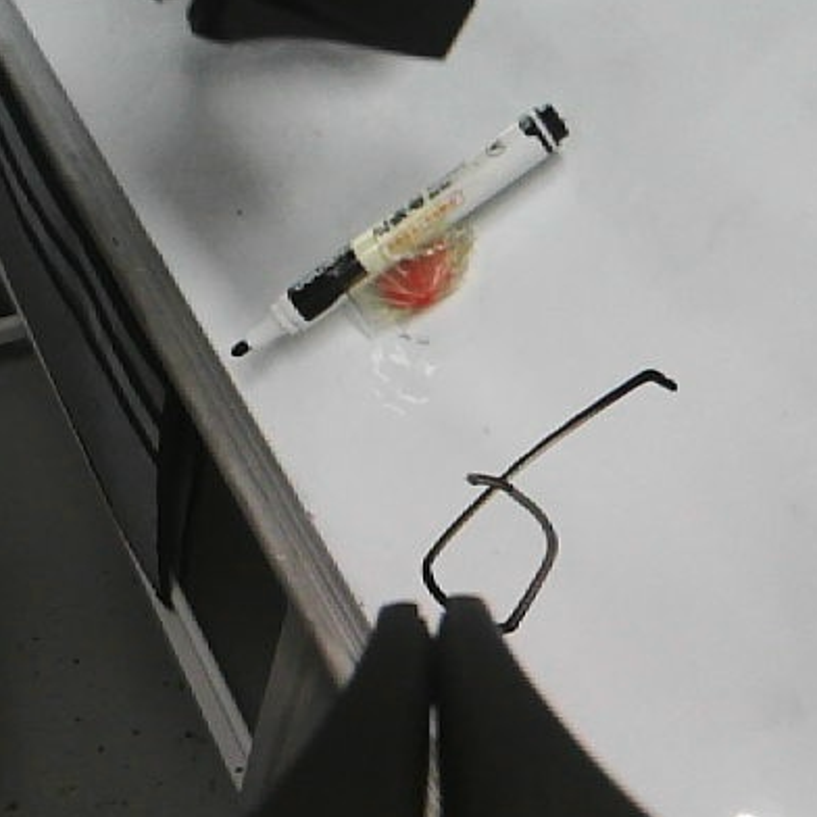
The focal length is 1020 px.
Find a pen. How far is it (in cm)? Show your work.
Pixel: (534, 138)
Edges: (237, 355), (559, 118)
Size in the image = √((559 − 237)² + (355 − 118)²) = 400 px
Real size ≈ 14.5 cm
Distance from the camera = focal length × real size ÷ size in the image = 1020 × 14.5 ÷ 400 = 37.0 cm
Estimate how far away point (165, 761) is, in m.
1.133
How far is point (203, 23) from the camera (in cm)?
27.6
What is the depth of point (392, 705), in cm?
8.8
